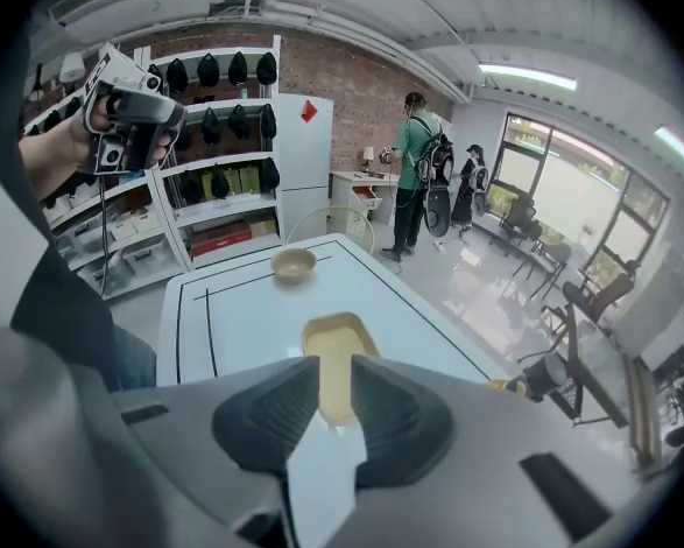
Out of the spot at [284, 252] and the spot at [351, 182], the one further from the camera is the spot at [351, 182].
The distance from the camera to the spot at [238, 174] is 133 centimetres.
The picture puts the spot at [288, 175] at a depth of 142 centimetres.
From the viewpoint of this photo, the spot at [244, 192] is 147 centimetres away.
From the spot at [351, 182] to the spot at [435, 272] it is 142 centimetres.
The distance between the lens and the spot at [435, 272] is 192 centimetres.
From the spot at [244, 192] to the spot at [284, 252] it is 148 centimetres.
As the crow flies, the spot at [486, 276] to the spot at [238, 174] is 306 centimetres.
